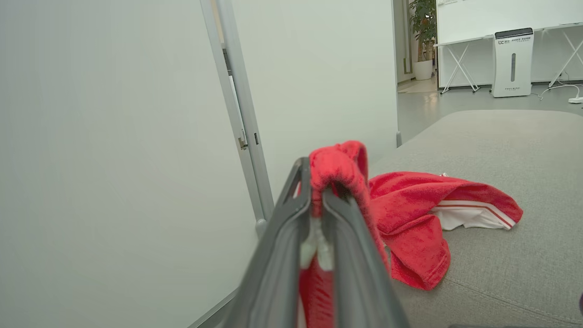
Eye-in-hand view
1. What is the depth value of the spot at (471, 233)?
around 40.1 cm
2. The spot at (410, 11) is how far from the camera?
around 407.0 cm
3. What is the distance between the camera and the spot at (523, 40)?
around 237.2 cm
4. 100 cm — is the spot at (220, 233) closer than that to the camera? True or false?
true
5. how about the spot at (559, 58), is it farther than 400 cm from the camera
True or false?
false
